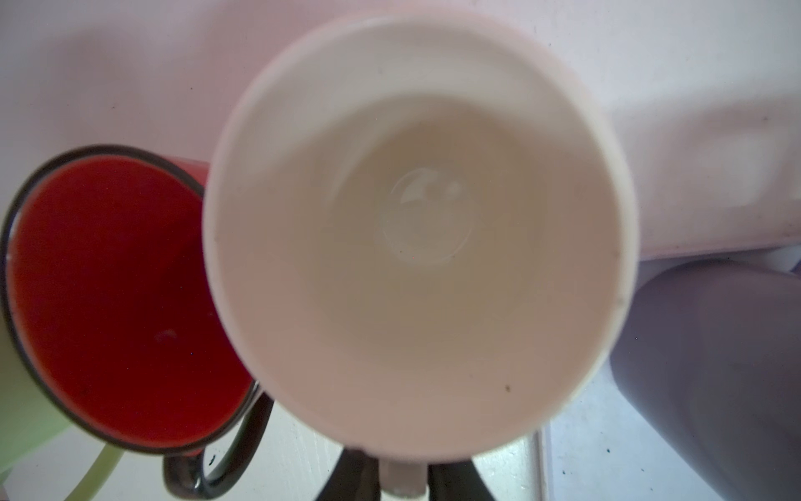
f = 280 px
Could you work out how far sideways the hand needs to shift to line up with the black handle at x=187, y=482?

left 0.075 m

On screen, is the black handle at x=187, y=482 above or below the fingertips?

below

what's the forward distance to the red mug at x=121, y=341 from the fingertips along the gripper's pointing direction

0.020 m

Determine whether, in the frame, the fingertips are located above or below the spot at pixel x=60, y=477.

above

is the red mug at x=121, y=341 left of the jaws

yes

